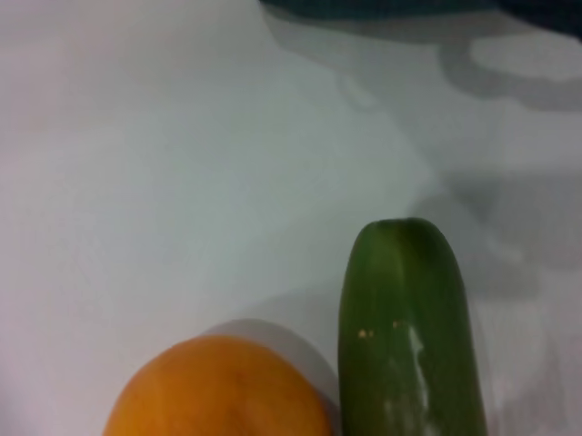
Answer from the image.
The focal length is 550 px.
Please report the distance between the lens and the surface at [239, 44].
25 centimetres

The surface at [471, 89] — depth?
24 centimetres

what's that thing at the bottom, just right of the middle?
it looks like a cucumber.

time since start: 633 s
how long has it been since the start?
633 seconds

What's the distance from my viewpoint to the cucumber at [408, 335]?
17 centimetres

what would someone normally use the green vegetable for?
it's normally eaten, like sliced up in a salad.

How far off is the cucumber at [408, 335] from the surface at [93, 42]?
20 centimetres

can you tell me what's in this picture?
a rounded orange item and a long dark green vegetable sit on a plain pale surface, with part of something dark poking in at the top edge.

